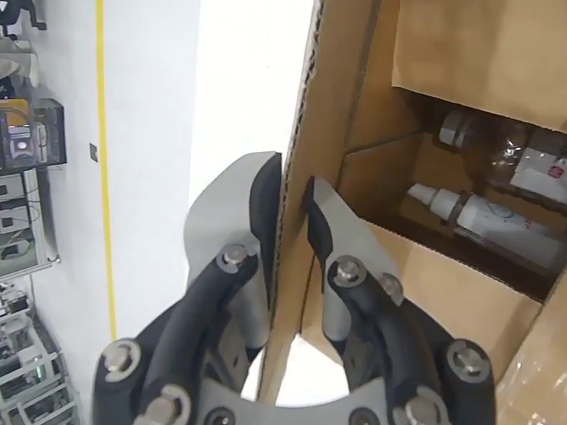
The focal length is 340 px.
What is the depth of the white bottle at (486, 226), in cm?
28.3
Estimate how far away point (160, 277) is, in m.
2.03
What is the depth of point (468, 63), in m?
0.19
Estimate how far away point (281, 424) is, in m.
0.06
